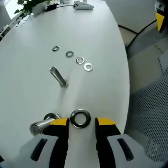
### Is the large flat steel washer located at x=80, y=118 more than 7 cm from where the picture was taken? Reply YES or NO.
YES.

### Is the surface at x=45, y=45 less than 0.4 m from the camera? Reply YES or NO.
YES.

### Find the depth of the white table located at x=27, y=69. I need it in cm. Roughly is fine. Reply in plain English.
Relative to the camera, the white table located at x=27, y=69 sits at a depth of 16 cm.

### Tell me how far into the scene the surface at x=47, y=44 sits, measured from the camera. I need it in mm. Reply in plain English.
The surface at x=47, y=44 is at a depth of 181 mm.

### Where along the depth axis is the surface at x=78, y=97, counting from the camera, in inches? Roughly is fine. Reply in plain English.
The depth of the surface at x=78, y=97 is 5 in.

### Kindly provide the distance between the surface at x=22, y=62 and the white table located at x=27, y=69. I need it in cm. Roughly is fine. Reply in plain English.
In the real scene, the surface at x=22, y=62 and the white table located at x=27, y=69 are separated by 5 cm, point to point.

